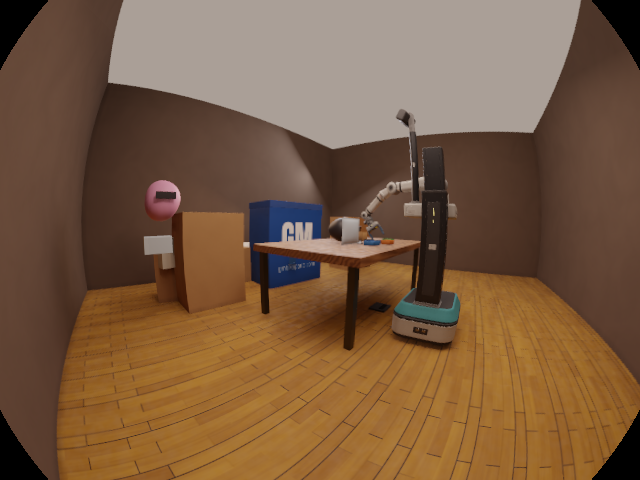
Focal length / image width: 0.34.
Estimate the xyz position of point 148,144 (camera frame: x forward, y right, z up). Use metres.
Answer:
(1.982, -2.177, 1.212)

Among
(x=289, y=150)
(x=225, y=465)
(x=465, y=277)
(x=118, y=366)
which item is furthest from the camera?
(x=289, y=150)

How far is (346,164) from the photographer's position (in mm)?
4802

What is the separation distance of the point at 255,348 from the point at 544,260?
4102 millimetres

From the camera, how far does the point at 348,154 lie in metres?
4.750

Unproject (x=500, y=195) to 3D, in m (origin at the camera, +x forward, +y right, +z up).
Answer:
(2.839, 3.146, 0.776)

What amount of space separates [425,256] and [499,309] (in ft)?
4.314

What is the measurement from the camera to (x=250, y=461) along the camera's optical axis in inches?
16.79

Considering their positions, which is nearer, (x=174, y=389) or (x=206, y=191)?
(x=174, y=389)

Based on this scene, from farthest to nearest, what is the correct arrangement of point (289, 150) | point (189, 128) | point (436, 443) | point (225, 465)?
point (289, 150) > point (189, 128) > point (436, 443) > point (225, 465)

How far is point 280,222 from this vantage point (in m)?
2.492

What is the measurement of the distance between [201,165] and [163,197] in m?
1.485

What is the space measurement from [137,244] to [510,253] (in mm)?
5604

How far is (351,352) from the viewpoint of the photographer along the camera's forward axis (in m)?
1.194

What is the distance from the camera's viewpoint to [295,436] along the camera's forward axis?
1.871ft

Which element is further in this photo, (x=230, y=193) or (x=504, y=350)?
(x=230, y=193)

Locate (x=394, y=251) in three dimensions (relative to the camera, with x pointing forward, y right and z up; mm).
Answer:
(1522, 541, -83)

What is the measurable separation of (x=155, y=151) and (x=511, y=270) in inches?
226.13

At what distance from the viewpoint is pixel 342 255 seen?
46.43 inches

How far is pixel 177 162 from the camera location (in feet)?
7.721

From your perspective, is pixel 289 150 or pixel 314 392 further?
pixel 289 150

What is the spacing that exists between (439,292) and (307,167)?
381.7cm

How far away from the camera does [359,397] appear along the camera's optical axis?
798mm
